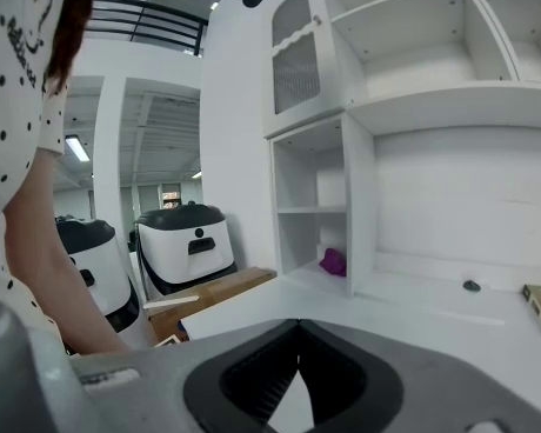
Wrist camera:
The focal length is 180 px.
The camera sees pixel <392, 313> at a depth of 0.321 m.
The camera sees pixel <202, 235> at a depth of 0.997 m.
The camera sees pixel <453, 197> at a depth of 0.368 m.
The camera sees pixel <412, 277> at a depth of 0.449 m.
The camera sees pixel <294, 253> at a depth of 0.664 m.
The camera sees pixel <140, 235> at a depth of 0.945 m.
